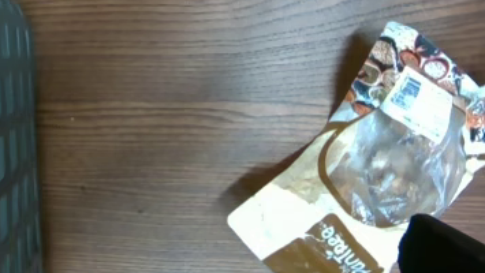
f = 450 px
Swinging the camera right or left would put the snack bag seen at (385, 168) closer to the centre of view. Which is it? Right.
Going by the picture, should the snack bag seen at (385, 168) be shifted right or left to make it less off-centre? Left.
